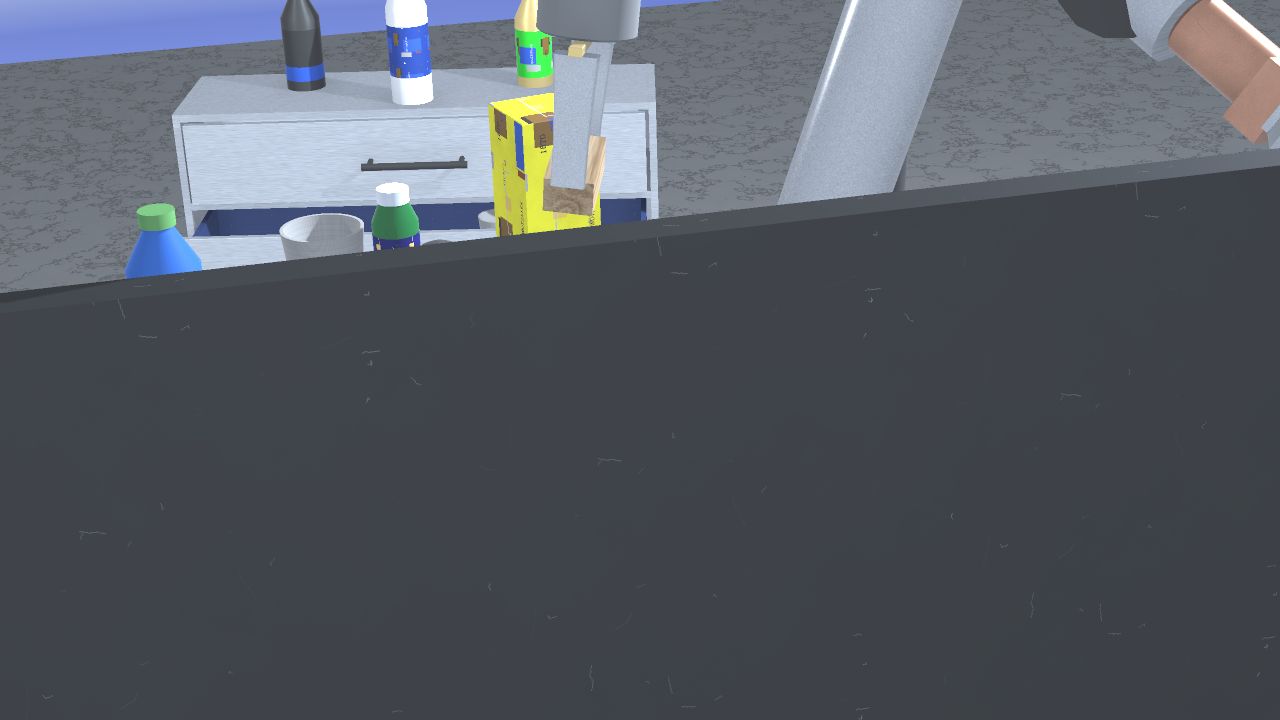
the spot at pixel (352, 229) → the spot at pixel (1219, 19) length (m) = 0.8
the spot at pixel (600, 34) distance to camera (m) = 1.1
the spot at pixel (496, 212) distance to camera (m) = 1.7
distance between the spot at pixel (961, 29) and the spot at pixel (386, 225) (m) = 4.3
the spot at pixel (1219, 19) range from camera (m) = 1.2
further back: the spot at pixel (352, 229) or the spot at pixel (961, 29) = spot at pixel (961, 29)
